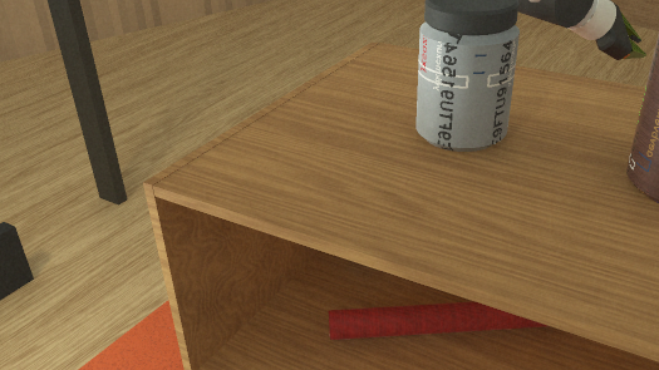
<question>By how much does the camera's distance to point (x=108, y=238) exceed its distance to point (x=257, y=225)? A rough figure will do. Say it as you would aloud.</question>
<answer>two hundred four centimetres</answer>
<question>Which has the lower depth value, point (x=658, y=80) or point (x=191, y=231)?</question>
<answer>point (x=658, y=80)</answer>
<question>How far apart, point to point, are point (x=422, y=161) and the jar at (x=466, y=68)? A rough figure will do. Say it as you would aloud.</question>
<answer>seven centimetres</answer>
